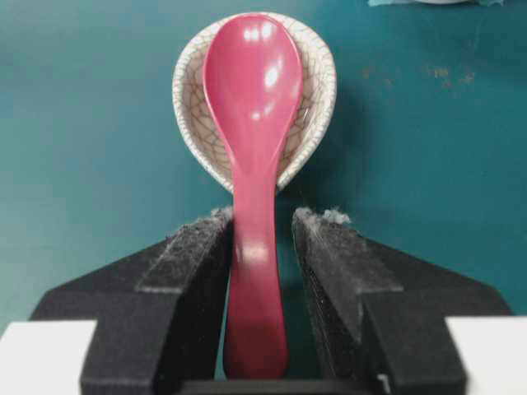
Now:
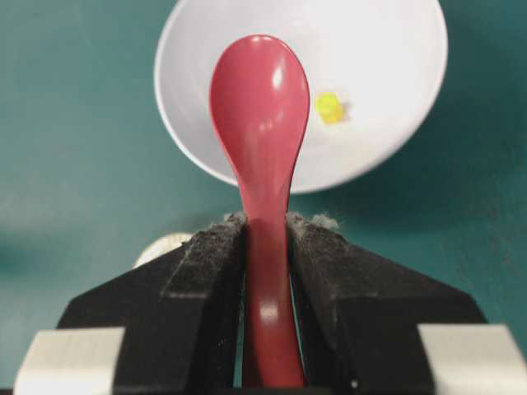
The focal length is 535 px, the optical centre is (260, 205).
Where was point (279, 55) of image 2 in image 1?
moved
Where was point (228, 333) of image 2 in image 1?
on the gripper
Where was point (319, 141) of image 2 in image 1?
out of view
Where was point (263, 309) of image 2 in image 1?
moved
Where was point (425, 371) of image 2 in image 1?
on the gripper
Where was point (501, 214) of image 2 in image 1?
out of view
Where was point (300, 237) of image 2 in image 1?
on the gripper
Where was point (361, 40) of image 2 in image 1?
out of view
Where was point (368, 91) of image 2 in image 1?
out of view
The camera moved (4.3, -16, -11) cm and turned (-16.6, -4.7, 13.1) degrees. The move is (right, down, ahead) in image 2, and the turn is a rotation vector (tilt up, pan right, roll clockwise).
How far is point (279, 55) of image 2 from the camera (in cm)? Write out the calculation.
Match in image 1: it moved, so can't triangulate
Depth ≈ 17.2 cm
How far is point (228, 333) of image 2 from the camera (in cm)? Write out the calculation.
Match in image 1: it moves with the camera, so can't triangulate
Depth ≈ 11.6 cm
